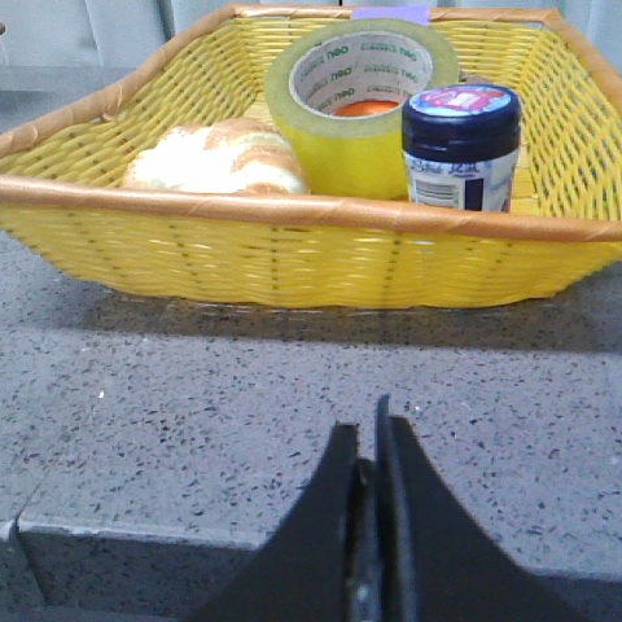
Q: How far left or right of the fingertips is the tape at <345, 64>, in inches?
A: 0.6 inches left.
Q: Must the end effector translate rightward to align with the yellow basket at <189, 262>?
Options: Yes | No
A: No
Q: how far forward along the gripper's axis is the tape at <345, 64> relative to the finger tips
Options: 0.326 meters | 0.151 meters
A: 0.326 meters
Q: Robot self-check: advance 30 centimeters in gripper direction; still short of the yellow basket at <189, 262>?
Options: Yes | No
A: No
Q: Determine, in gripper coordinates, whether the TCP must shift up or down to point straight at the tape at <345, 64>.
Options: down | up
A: up
